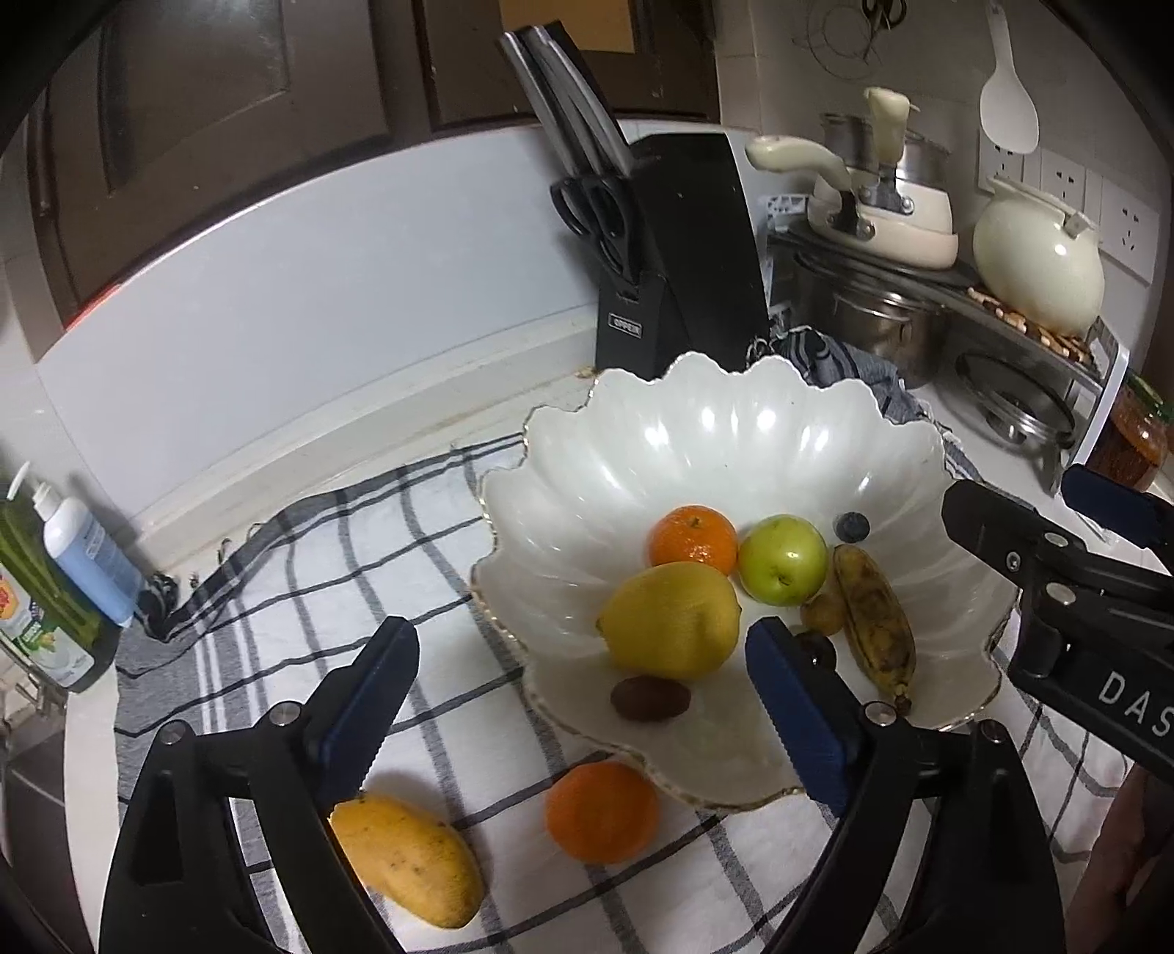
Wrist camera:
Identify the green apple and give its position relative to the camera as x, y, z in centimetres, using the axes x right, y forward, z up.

9.9, 20.4, -2.6

